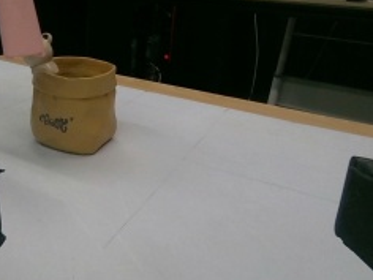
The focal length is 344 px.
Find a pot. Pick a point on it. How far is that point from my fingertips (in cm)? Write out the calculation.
Where the fingertips would meet: at (165, 184), depth ≈ 11.2 cm
Pot: at (73, 105), depth ≈ 30.2 cm
Forward = object depth - fingertip depth = 30.2 - 11.2 = 19.0 cm
Right of the fingertips ≈ -6.5 cm
Down from the fingertips ≈ -5.6 cm
Distance = √(forward² + right² + down²) = √(19.0² + (-6.5)² + (-5.6)²) = 20.8 cm
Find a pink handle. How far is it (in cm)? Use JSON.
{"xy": [16, 11], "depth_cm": 24.4}
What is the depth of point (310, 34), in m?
1.493
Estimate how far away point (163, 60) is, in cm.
207.8
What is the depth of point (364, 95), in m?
1.466
